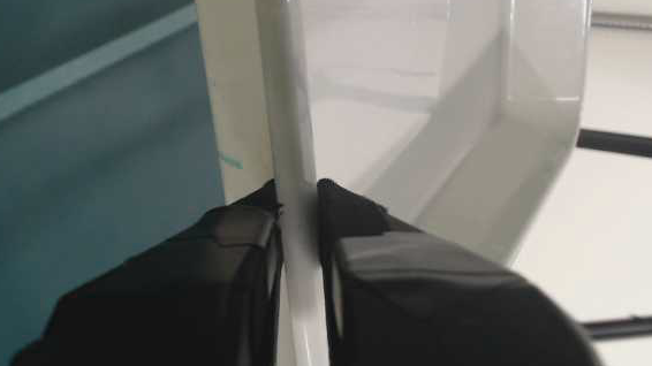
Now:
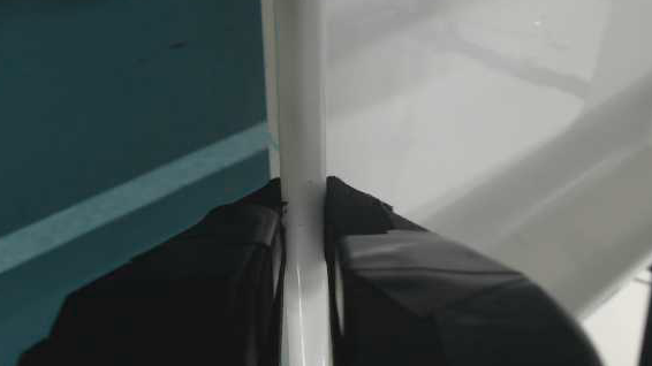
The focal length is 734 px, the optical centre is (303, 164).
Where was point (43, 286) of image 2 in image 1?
out of view
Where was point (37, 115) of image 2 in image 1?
out of view
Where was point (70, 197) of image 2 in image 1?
out of view
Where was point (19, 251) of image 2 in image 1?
out of view
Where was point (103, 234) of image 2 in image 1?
out of view
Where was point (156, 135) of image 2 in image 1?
out of view
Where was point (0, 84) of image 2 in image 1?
out of view
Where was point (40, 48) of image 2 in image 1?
out of view
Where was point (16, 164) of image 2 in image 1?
out of view
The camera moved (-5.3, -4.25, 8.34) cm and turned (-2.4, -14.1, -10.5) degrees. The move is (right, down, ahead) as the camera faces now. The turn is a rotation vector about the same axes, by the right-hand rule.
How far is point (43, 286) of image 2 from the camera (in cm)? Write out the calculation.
Same point in image 1: out of view, so can't triangulate
Depth by eye ≈ 22.9 cm
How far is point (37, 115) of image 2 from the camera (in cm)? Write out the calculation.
Same point in image 1: out of view, so can't triangulate
Depth by eye ≈ 21.2 cm
